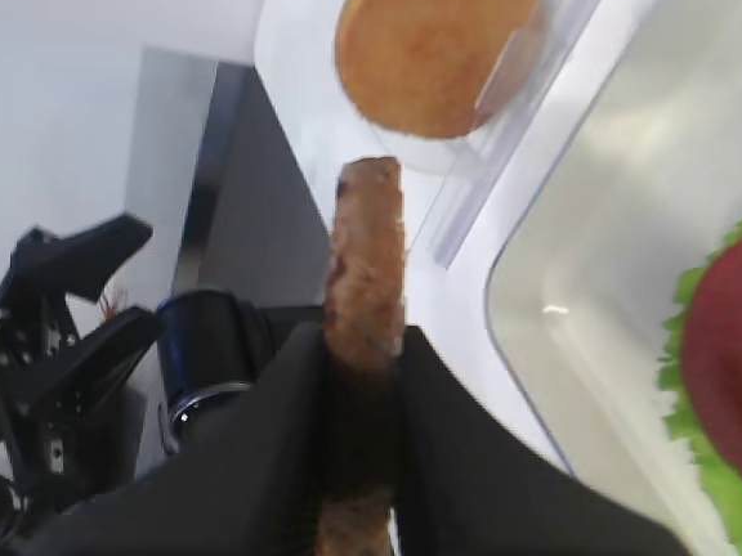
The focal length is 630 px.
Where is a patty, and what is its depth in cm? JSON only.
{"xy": [366, 249], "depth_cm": 10.6}
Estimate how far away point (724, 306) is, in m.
0.18
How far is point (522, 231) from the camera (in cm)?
27.6
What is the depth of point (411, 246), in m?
0.40
